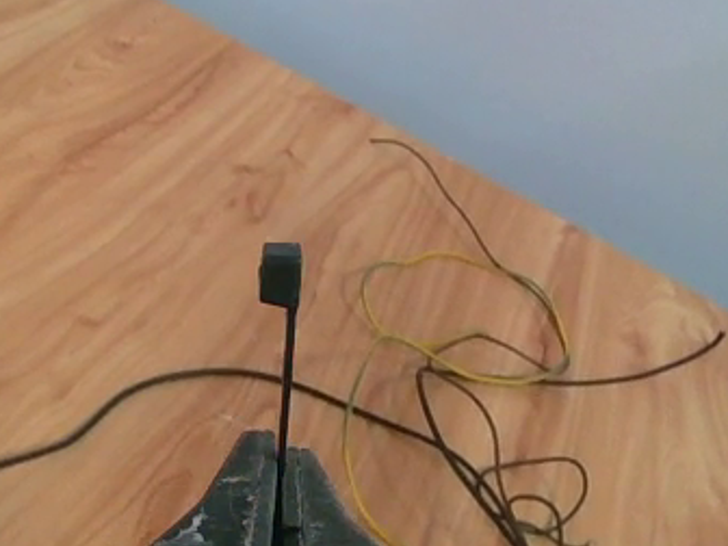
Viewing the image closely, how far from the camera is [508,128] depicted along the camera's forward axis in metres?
0.629

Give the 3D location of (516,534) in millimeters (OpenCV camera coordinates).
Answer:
(60, 104, 335)

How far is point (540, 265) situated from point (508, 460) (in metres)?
0.174

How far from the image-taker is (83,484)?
26.9 centimetres

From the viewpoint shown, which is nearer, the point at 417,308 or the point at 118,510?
the point at 118,510

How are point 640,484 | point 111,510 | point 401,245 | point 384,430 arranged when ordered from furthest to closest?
1. point 401,245
2. point 640,484
3. point 384,430
4. point 111,510

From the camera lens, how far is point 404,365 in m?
0.390

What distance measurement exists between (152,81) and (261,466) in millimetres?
408

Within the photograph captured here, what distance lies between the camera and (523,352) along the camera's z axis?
439mm

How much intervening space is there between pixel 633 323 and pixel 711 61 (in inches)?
7.37

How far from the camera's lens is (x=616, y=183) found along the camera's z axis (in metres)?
0.627

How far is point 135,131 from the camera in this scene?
444mm

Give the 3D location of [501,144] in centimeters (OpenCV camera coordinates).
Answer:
(9.8, -9.1, 63.5)

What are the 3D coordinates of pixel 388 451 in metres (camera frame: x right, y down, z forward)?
(0.010, 0.073, 0.344)

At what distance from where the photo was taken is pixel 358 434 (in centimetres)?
34.3

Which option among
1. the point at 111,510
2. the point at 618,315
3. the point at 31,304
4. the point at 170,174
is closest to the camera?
the point at 111,510

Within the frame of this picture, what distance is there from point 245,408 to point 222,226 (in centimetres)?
11.7

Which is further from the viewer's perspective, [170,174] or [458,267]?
[458,267]

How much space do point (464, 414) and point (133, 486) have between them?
0.531 feet

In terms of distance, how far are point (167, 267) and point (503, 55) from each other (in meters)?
0.331

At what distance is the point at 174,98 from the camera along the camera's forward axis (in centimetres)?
48.7

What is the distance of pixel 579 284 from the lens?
52.0 cm
